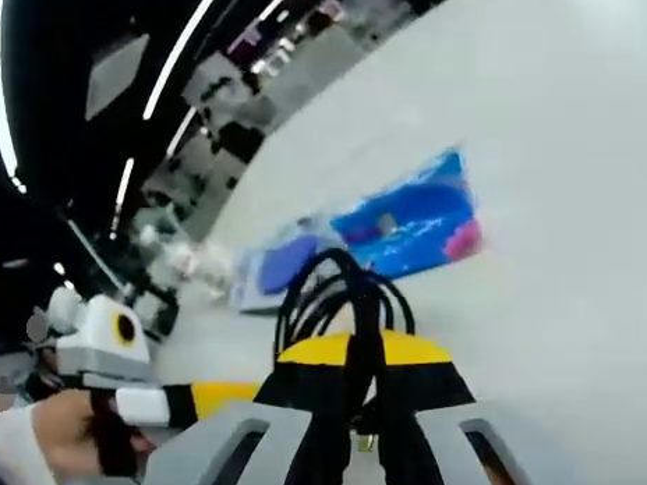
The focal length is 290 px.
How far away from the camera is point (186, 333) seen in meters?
0.558

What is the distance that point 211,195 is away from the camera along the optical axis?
4.177m

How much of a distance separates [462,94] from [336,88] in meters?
0.594

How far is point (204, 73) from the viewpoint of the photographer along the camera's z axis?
11.378ft

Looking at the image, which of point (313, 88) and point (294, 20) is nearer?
point (313, 88)

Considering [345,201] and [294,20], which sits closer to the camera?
[345,201]

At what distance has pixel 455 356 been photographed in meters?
0.151

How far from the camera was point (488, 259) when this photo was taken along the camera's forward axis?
0.545ft

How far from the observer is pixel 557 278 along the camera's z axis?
123mm

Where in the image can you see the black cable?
(349, 291)

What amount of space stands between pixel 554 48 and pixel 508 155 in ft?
0.548

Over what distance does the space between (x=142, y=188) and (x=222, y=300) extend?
15.433 ft

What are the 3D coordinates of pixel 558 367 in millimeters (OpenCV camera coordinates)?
(109, 66, 100)

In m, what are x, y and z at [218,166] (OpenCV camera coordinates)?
(-1.541, -1.048, 3.976)

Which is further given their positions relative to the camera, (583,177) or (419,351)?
(583,177)

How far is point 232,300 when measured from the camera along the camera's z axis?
406 mm

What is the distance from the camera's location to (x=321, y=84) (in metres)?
1.009

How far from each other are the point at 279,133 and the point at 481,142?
36.09 inches
